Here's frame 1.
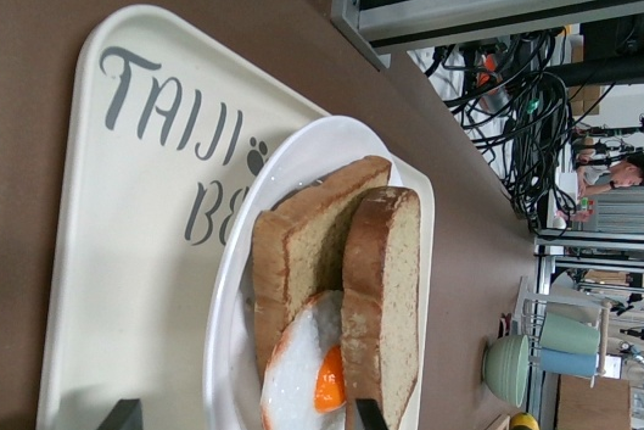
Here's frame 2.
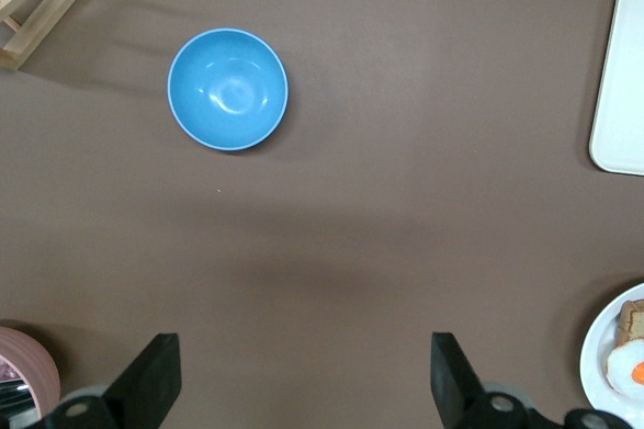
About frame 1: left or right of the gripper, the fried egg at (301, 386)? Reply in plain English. My answer: right.
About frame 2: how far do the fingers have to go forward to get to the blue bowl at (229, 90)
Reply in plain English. Looks like 14 inches.
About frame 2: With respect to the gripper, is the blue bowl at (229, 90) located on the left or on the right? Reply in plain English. Left, judging by the image.
